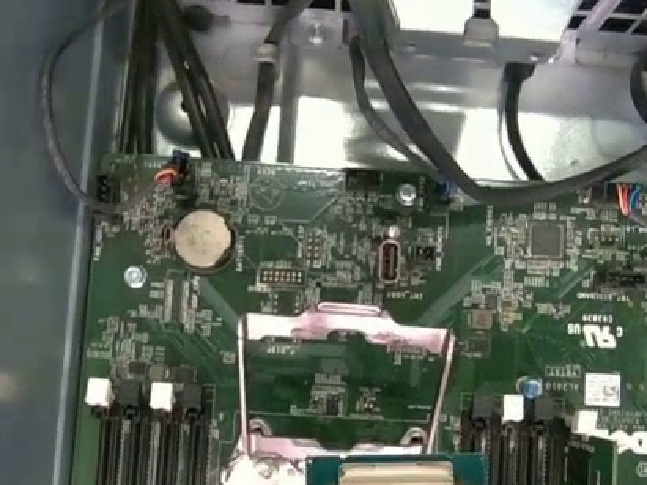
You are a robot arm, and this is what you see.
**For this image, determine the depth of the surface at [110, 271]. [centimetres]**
22.6 cm.

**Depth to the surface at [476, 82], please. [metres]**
The camera is 0.250 m from the surface at [476, 82].

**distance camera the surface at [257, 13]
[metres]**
The camera is 0.253 m from the surface at [257, 13].

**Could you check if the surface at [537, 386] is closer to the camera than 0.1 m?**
No

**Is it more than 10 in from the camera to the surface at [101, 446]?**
No

